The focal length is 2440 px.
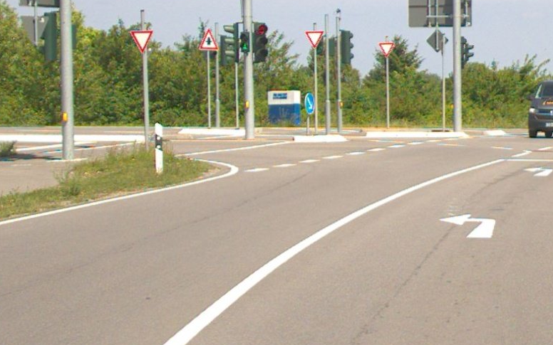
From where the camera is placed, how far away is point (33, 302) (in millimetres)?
17471

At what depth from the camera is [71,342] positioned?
48.9 feet

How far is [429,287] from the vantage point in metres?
19.2

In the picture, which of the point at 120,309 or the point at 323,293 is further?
the point at 323,293

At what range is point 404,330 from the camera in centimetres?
1546

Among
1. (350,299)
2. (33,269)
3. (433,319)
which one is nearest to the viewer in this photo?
(433,319)

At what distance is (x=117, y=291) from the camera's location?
721 inches

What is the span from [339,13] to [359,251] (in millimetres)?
48597

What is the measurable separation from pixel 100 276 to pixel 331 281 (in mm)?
1939

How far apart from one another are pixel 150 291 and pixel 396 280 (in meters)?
2.16

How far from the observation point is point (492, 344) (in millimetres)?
14705

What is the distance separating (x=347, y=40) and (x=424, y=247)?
47.6 meters

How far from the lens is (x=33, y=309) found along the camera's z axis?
1686 cm

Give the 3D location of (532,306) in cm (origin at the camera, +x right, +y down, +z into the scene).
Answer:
(181, 94, 1721)

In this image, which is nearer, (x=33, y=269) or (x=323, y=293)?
(x=323, y=293)

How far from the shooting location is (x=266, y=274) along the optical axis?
65.7 feet

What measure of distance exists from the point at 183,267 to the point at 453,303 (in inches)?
151

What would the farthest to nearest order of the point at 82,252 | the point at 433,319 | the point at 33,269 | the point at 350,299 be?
the point at 82,252 > the point at 33,269 > the point at 350,299 > the point at 433,319

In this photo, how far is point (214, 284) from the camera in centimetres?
1908

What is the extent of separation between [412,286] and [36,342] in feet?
16.2

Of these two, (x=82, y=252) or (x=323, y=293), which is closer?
(x=323, y=293)

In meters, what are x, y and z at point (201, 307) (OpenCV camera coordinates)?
(-0.52, 0.93, 17.02)

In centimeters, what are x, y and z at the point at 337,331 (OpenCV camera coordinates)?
(39, 100, 1543)
